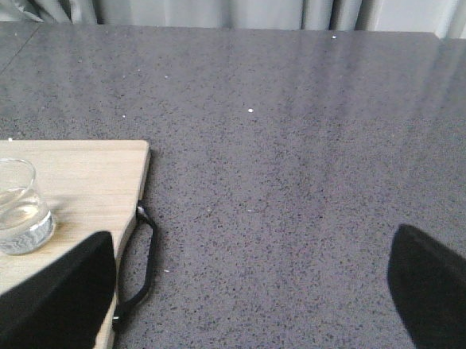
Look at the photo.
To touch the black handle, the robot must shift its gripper nine centimetres left, thirteen centimetres down and thirteen centimetres forward.
